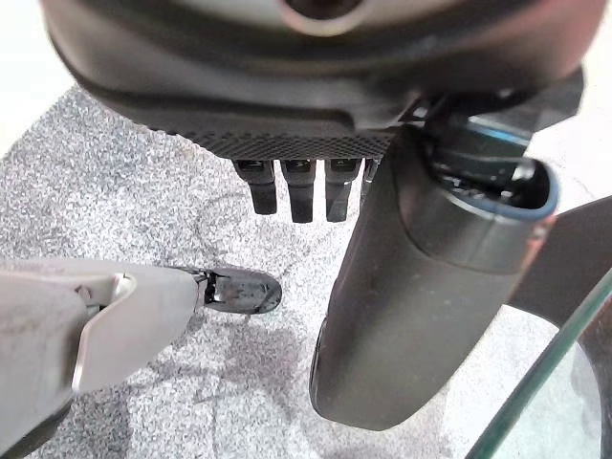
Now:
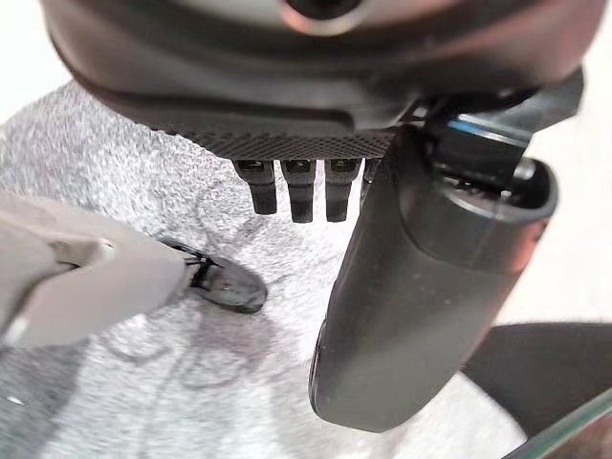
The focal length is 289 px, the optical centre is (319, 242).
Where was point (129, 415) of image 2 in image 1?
[194, 441]
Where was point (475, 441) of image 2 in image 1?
[513, 352]
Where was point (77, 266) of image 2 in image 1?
[104, 306]
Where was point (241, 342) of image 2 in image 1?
[273, 340]
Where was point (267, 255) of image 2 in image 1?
[267, 252]
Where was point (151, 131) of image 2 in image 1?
[113, 172]
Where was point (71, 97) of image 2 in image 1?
[23, 165]
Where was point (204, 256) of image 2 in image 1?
[209, 273]
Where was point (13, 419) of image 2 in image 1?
out of view
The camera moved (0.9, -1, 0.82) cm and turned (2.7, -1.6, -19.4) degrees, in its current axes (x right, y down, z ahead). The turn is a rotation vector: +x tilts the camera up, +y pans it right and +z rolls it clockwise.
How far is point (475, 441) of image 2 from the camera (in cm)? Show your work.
In image 1: (513, 352)
Lens distortion: small
Corrected for the turn = (513, 352) rotated by (-2.7, 1.6, 19.4) degrees = (477, 432)
Disparity in y = 432 - 441 = -9 px, too small to triangulate
Depth ~ 53.9 cm
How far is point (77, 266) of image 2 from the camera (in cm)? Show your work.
In image 1: (104, 306)
Lens distortion: small
Corrected for the turn = (104, 306) rotated by (-2.7, 1.6, 19.4) degrees = (104, 246)
Disparity in x = 104 - 77 = 27 px
Pixels from centre = 104 - 319 = -215 px
Depth = (focal length * move right - pixels from centre * move ahead) / disparity = (289 * 0.9 - (-215) * 0.82) / 27 = (260.1 - (-176.3)) / 27 = 436.4 / 27 = 16.2 cm
